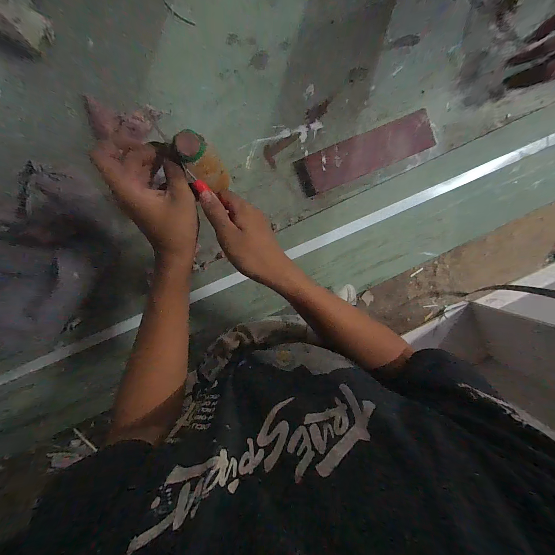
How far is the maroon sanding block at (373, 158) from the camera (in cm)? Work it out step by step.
Edges: (298, 180), (431, 126)
True size ≈ 27.2 cm
Apparent size = √((431 − 298)² + (180 − 126)²) = 144 px
Focal length ≈ 250 px
Depth = focal length × true size ÷ apparent size = 250 × 27.2 ÷ 144 = 47.2 cm
